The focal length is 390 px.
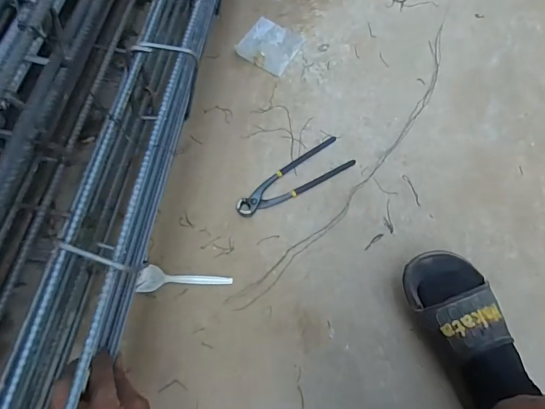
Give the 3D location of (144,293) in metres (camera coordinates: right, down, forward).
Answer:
(-0.187, 0.130, 0.600)

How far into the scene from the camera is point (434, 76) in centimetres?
73.8

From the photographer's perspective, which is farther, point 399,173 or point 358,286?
point 399,173

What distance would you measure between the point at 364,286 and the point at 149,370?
327 mm

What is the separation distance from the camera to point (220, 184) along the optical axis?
2.169 ft

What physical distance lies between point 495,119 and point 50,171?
0.72 m

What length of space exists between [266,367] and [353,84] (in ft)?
1.69

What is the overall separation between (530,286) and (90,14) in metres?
0.70

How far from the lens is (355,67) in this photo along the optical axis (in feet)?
2.46

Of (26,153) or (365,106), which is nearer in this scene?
(26,153)

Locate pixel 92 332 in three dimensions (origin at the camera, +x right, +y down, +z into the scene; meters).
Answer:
(-0.151, 0.107, 0.348)

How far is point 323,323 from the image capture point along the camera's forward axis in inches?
23.19

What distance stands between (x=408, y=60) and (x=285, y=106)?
0.883 ft

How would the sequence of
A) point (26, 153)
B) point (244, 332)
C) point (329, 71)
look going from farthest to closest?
1. point (329, 71)
2. point (244, 332)
3. point (26, 153)

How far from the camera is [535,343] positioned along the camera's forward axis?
564 mm

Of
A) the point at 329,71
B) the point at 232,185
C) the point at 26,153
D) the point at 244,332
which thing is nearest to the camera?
the point at 26,153

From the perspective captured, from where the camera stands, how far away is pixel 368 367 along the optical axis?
0.57 meters

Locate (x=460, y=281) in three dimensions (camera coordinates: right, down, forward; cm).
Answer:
(25.4, 10.3, 52.7)

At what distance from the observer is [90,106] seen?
0.47m

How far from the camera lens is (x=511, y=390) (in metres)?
0.47

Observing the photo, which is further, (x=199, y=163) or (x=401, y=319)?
(x=199, y=163)

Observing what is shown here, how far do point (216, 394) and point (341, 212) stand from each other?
320mm

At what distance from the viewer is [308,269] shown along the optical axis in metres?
0.61
